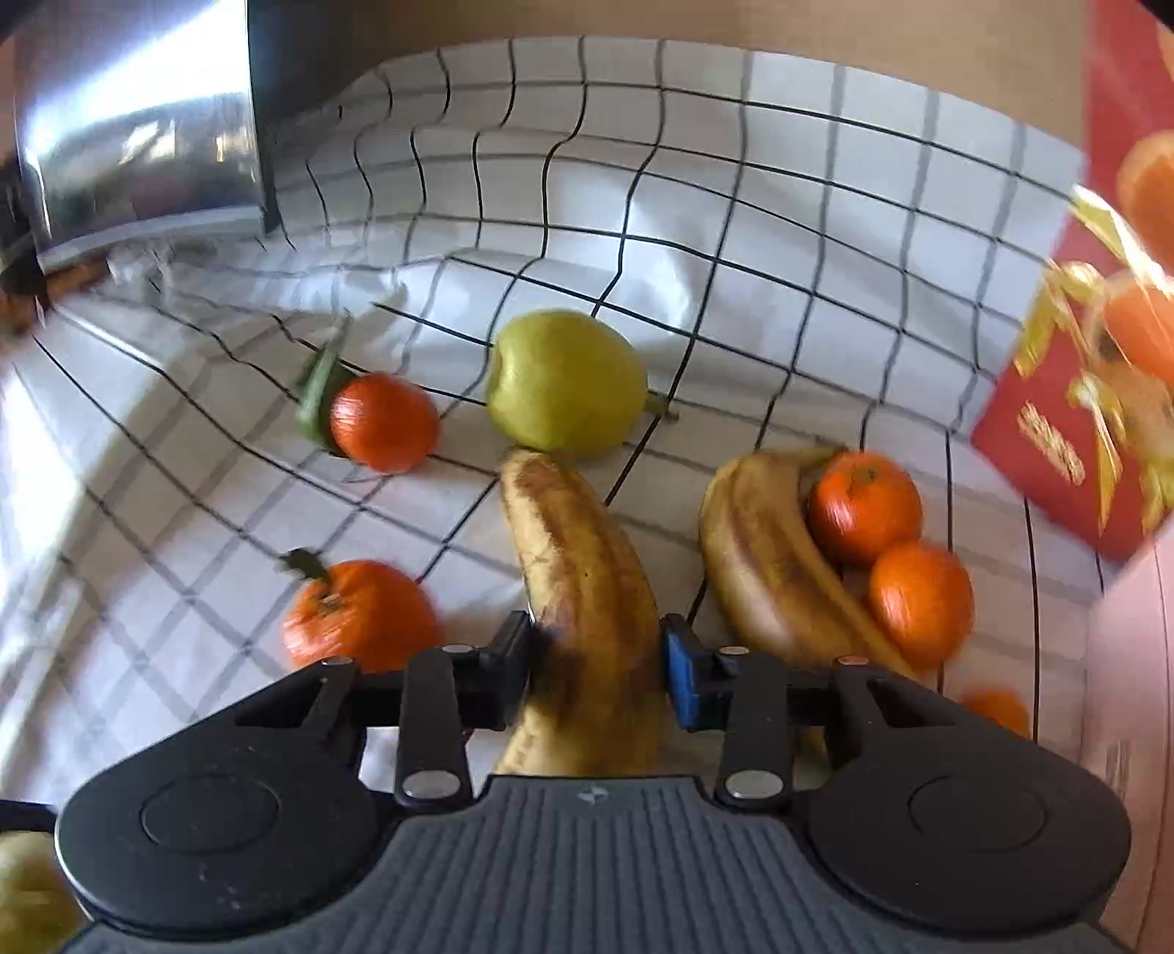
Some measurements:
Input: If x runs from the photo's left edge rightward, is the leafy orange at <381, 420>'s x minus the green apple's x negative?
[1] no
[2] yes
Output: 2
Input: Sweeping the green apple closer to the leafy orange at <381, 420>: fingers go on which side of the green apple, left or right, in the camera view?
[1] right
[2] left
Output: 1
